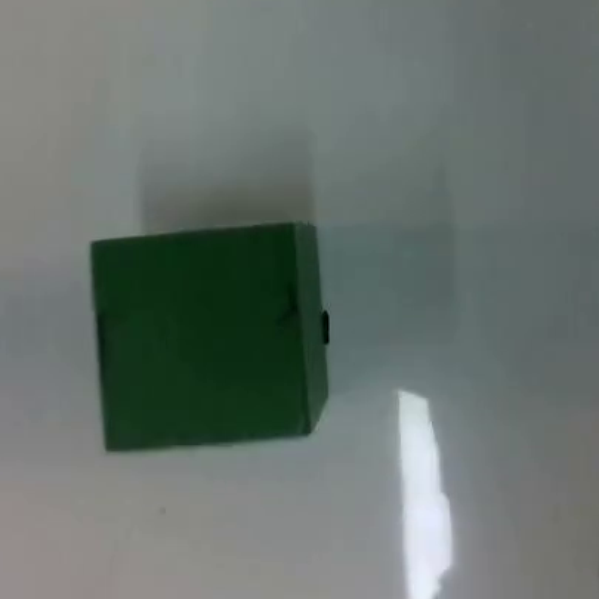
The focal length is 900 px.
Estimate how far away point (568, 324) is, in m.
0.26
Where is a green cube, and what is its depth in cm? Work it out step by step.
Position in the image: (212, 324)
Edge pixels: (203, 230), (221, 442)
Apparent size = sqrt((221 - 203)^2 + (442 - 230)^2) = 213 px
True size: about 5.1 cm
Distance = focal length * true size / apparent size = 900 * 5.1 / 213 = 21.5 cm
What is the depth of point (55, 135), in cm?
27.3
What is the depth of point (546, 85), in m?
0.26
